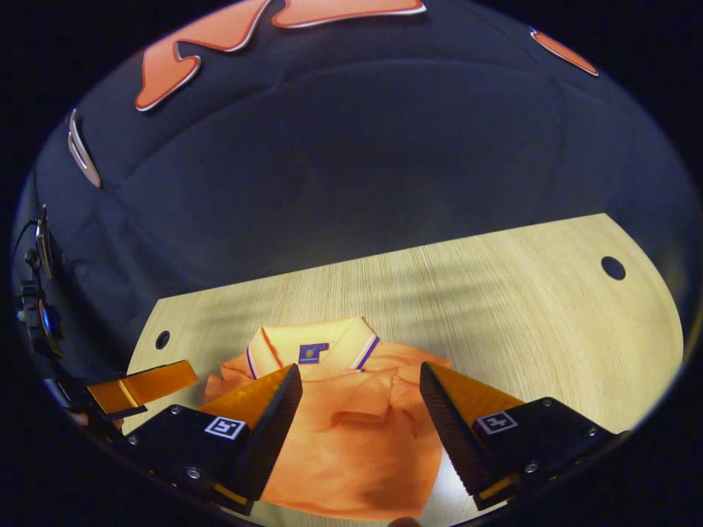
Question: the depth at point 502,138?
Answer: approximately 194 mm

Question: Which one is deeper in the image, point 466,198 or point 254,232?
Answer: point 254,232

Question: Find the depth of point 422,408.
Answer: approximately 171 mm

Question: Which one is farther, camera-wise: point 384,400 or point 159,231?
Answer: point 159,231

